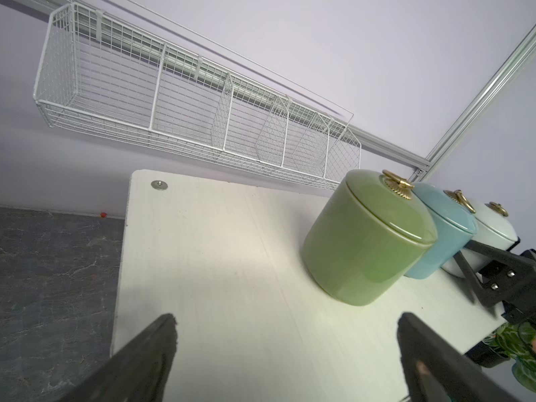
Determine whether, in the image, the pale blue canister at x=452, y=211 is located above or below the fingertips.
above
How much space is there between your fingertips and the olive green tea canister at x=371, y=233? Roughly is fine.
85 mm
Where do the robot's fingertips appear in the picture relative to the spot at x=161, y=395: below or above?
above
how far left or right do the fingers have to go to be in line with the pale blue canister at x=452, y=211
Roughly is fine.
right 161 mm
